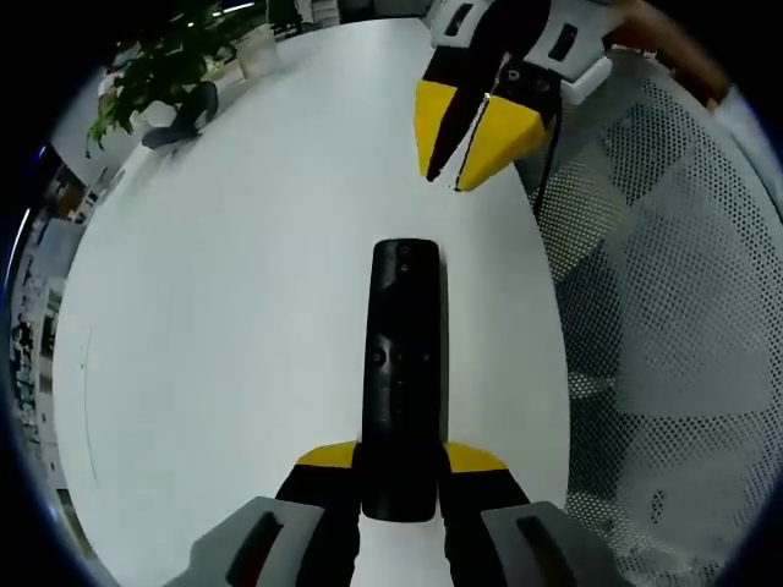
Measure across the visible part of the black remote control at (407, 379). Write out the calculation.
Real size ≈ 3.7 cm
Edges: (364, 379), (440, 380)
Apparent size = √((440 − 364)² + (380 − 379)²) = 76 px
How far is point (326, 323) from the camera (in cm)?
15.8
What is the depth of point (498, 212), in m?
0.17
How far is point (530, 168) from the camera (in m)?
0.18
